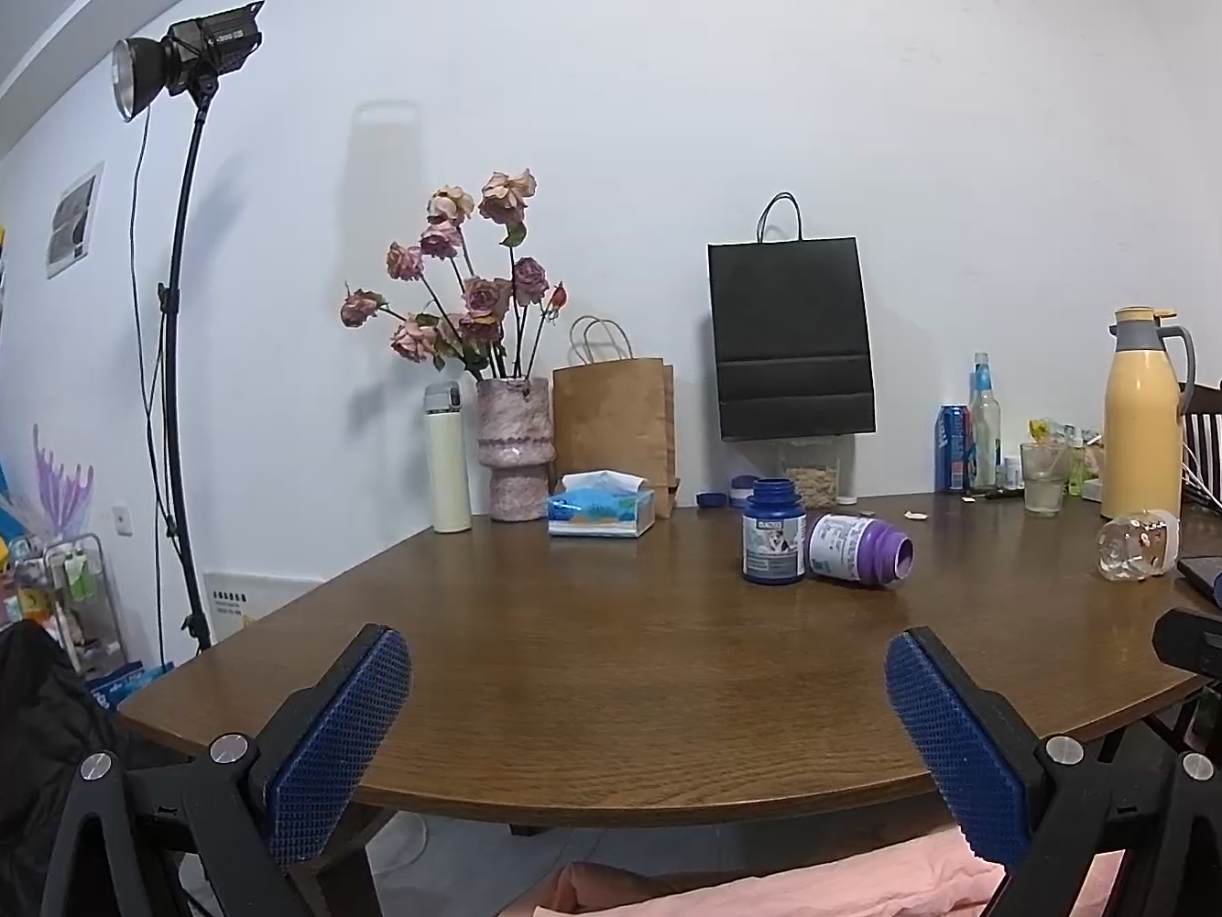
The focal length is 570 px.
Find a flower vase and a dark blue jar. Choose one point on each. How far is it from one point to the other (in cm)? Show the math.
Flower vase: at (514, 413), depth ≈ 88.8 cm
Dark blue jar: at (774, 520), depth ≈ 52.2 cm
Gap across the image ≈ 35.7 cm
Depth gap = 88.8 − 52.2 = 36.6 cm
Total distance = √(gap across the image² + depth gap²) = √(35.7² + 36.6²) = 51.1 cm
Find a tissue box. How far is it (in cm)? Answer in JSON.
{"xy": [605, 504], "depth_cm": 76.7}
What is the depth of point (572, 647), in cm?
40.6
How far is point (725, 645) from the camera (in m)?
0.398
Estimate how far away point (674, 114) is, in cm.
94.1
